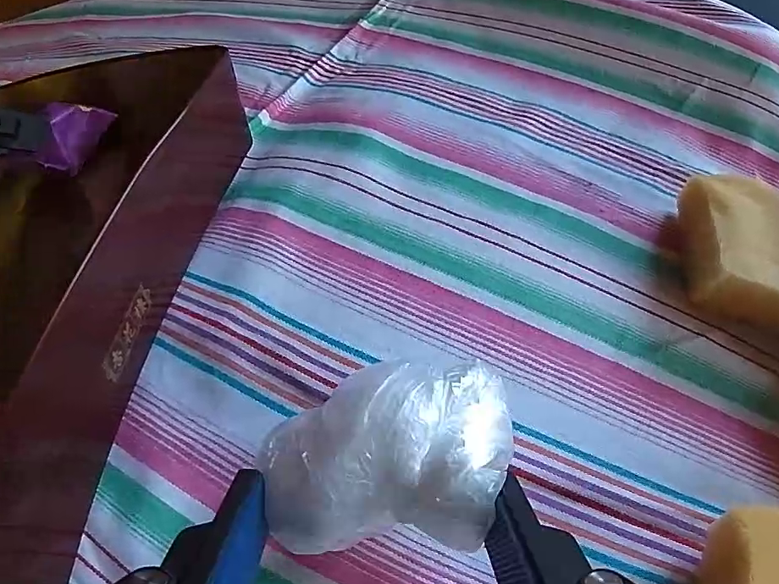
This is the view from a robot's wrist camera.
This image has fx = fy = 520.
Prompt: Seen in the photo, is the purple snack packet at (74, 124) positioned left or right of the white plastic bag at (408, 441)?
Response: Left.

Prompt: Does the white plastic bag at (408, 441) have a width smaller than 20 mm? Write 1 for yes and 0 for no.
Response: 0

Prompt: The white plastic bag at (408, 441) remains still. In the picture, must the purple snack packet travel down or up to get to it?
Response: Down.

